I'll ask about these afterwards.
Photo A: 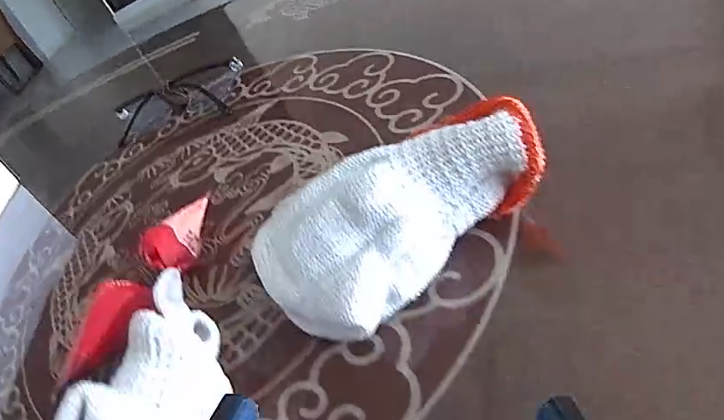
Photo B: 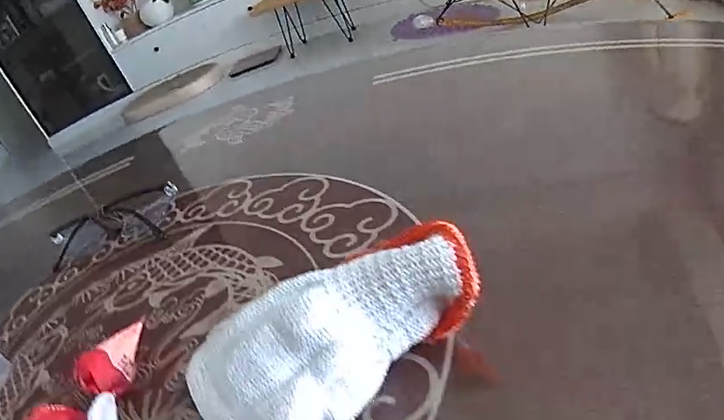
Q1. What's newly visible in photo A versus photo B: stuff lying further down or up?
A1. Down.

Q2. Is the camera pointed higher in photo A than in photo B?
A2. No.

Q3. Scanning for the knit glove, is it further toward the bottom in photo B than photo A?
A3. Yes.

